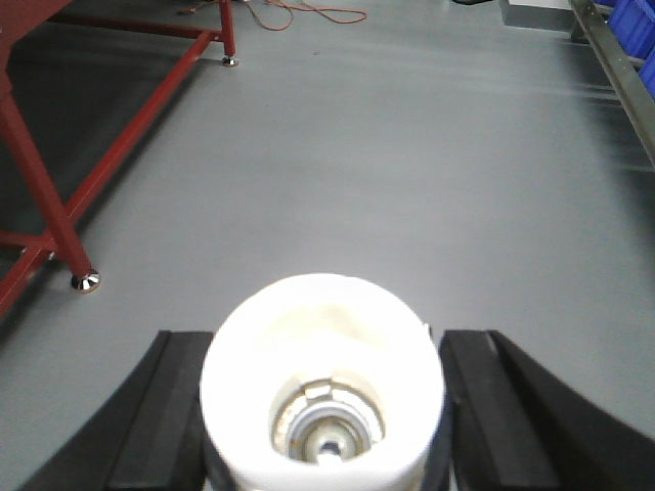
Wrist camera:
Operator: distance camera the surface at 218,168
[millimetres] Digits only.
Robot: 1817
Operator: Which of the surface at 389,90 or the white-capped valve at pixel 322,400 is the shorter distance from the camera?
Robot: white-capped valve at pixel 322,400
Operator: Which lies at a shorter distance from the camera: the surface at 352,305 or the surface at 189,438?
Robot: surface at 189,438
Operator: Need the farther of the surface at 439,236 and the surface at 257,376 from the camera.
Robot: surface at 439,236
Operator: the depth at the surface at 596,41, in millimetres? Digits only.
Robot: 1970
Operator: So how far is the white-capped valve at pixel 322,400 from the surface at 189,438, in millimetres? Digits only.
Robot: 30
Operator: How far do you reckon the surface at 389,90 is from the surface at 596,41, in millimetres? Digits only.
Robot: 811
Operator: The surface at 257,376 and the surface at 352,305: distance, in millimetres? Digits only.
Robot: 27
